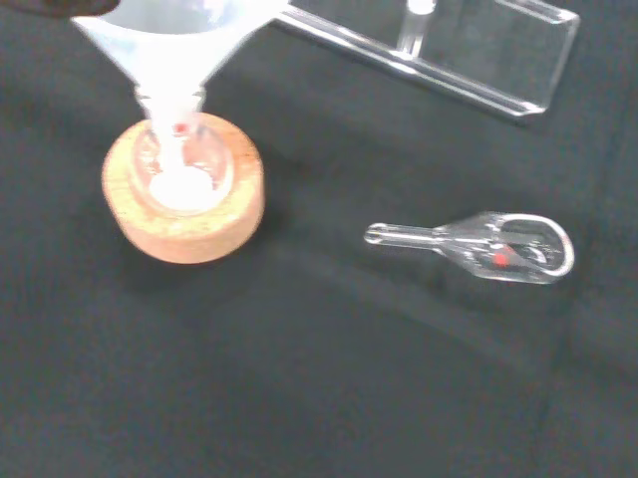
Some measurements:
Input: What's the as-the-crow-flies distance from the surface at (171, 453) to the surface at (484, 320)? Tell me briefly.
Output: Roughly 16.8 cm in a straight line.
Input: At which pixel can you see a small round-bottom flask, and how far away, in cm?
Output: (180, 174), 29.5 cm
